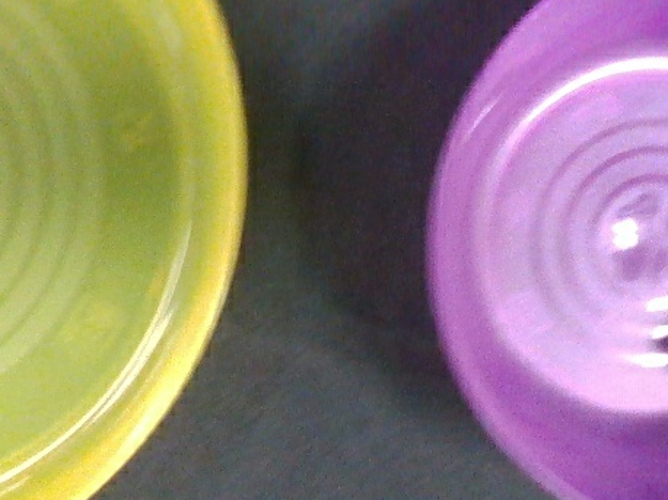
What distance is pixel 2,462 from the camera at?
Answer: 21.0cm
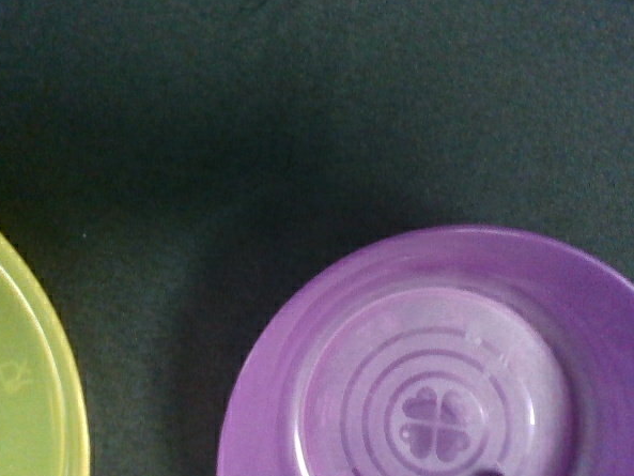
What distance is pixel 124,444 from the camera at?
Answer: 20.3cm
